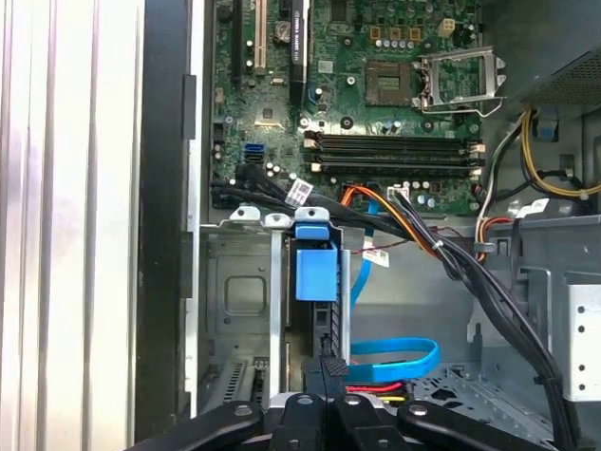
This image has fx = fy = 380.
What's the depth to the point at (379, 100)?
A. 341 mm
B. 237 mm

A

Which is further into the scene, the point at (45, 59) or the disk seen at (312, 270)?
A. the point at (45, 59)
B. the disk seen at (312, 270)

A

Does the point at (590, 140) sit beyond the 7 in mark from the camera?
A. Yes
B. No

A

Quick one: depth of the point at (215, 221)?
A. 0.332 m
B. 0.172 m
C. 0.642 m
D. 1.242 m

A

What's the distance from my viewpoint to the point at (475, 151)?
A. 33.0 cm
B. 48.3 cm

A

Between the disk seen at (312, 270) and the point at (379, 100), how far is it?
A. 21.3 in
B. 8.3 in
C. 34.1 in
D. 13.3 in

B

